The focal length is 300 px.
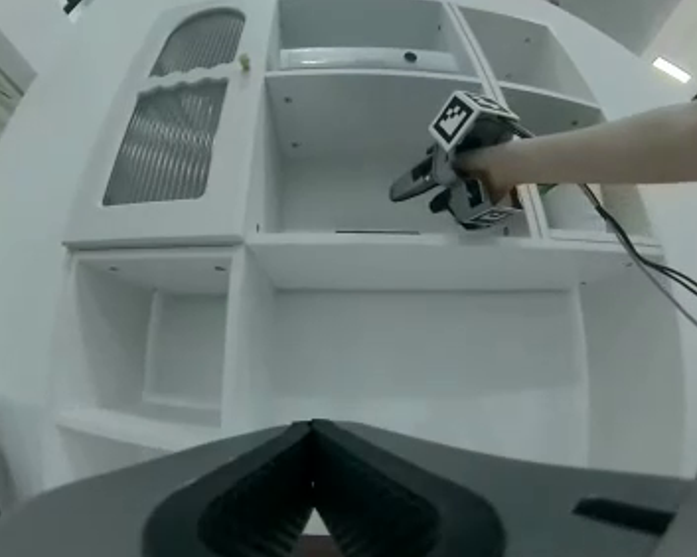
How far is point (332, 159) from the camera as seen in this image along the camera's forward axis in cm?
65.8

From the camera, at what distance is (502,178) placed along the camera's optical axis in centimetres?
32.0

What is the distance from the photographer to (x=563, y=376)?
56.8cm

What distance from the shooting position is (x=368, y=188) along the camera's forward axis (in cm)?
64.8

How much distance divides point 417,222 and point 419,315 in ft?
0.651

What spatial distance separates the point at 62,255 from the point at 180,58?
584 millimetres

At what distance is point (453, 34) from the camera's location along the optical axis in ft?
1.708

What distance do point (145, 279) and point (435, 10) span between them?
86.1cm

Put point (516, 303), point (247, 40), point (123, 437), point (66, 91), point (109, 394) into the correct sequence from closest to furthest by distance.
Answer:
1. point (123, 437)
2. point (109, 394)
3. point (247, 40)
4. point (516, 303)
5. point (66, 91)

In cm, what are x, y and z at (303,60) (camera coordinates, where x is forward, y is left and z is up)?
(44.3, 7.0, 38.2)

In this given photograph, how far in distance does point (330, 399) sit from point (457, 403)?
9.44 inches

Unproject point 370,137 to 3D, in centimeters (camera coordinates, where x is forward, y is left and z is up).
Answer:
(59.3, -5.1, 29.7)

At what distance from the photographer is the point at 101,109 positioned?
0.688 meters

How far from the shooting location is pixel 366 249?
15.09 inches

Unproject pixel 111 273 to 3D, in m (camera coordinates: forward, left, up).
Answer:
(0.397, 0.386, 0.006)

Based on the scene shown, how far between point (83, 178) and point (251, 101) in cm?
30.1

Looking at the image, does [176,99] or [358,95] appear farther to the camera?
[358,95]

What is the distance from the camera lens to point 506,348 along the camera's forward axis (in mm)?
576

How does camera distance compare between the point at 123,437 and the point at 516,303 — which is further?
the point at 516,303

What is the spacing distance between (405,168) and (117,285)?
0.647 meters

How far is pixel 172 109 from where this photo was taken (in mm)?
399

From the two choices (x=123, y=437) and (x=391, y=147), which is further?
(x=391, y=147)

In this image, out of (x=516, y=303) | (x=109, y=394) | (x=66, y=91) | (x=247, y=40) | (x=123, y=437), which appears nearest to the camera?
(x=123, y=437)
